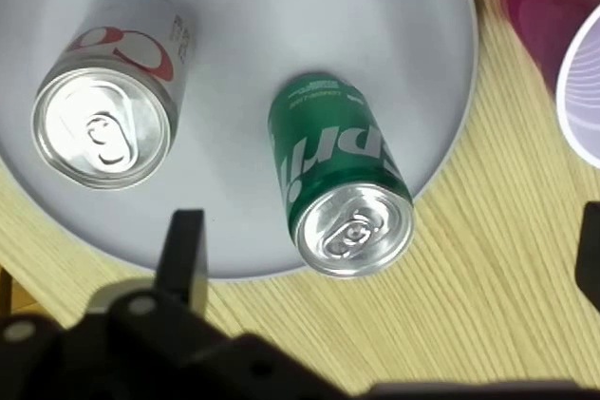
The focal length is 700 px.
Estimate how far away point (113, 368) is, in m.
0.114
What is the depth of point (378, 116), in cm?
39.1
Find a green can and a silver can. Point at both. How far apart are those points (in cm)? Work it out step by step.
Green can: at (346, 199), depth ≈ 29.0 cm
Silver can: at (110, 94), depth ≈ 26.5 cm
Gap across the image ≈ 10.2 cm
Depth gap = 29.0 - 26.5 = 2.5 cm
Distance = sqrt(gap across the image^2 + depth gap^2) = sqrt(10.2^2 + 2.5^2) = 10.5 cm
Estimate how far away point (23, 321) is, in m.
0.110
